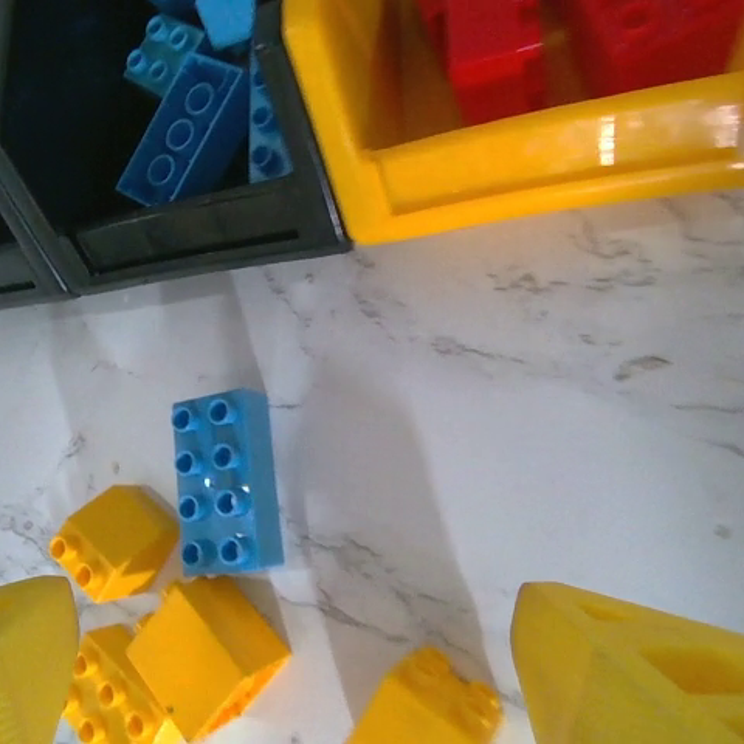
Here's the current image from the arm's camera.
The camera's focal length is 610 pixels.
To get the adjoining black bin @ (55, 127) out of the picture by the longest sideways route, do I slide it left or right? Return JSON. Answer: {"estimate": "right"}
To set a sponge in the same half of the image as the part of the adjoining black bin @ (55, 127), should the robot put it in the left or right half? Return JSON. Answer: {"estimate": "left"}
